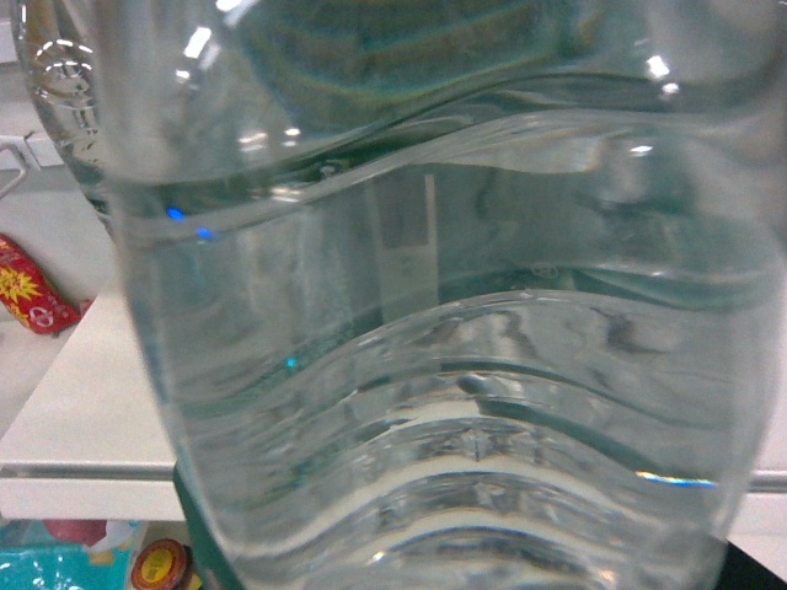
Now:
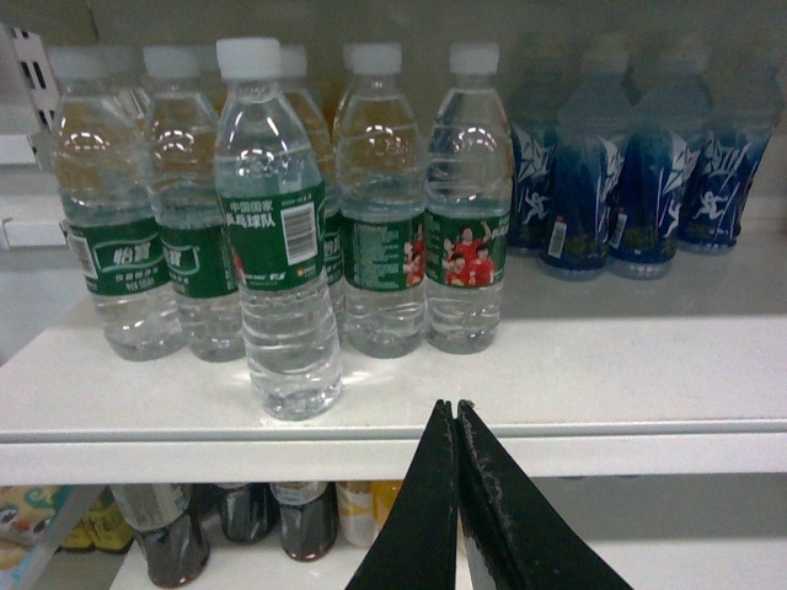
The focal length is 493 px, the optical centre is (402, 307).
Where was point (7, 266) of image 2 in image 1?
[48, 186]
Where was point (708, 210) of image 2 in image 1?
out of view
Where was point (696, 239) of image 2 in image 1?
out of view
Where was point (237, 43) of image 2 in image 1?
out of view
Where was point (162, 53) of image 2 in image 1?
out of view
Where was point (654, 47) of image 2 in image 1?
out of view
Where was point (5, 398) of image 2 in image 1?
[64, 406]
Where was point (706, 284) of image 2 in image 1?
out of view
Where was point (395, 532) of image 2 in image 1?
on the gripper
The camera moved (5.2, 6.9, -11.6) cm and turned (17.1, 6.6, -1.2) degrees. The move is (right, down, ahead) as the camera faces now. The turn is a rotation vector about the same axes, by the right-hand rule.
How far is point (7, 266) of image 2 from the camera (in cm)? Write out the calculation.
Match in image 1: (48, 186)
Lens distortion: small
Corrected for the turn = (48, 186) rotated by (-17.1, -6.6, 1.2) degrees = (-31, 323)
Disparity in y = 323 - 266 = 57 px
Pixels from centre = 323 - 307 = 16 px
Depth = (focal length * move down - pixels from centre * move ahead) / disparity = (493 * 6.9 - 16 * (-11.6)) / 57 = (3401.7 - (-185.6)) / 57 = 3587.3 / 57 = 62.9 cm
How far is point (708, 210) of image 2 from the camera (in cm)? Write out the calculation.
Match in image 1: out of view, so can't triangulate
Estimated depth: about 54.3 cm
